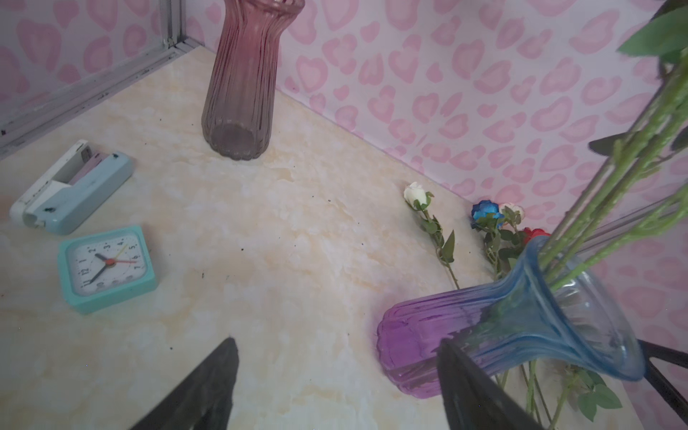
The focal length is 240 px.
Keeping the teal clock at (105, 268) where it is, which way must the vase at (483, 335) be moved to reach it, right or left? Left.
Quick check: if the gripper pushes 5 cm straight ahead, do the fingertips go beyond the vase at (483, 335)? No.
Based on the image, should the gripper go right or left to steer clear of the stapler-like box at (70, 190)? Right.
